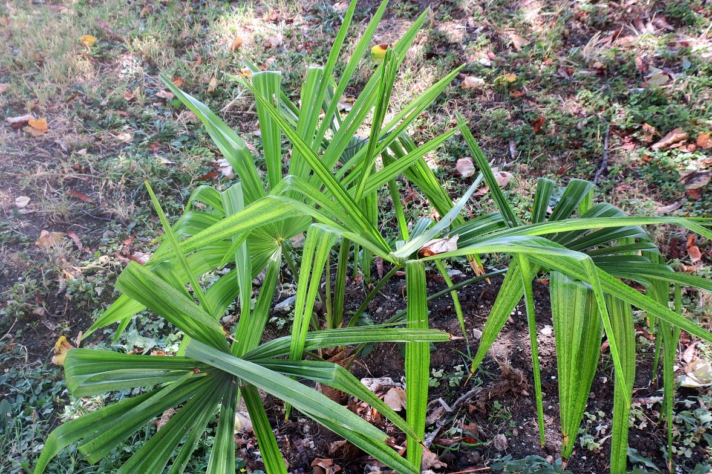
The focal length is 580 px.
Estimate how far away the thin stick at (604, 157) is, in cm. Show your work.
Edge pixels: (610, 124), (595, 182)
True size ~ 32.7 cm
Apparent size = sqrt((610 - 595)**2 + (182 - 124)**2) = 60 px
Depth = focal length * true size / apparent size = 580 * 32.7 / 60 = 316.1 cm
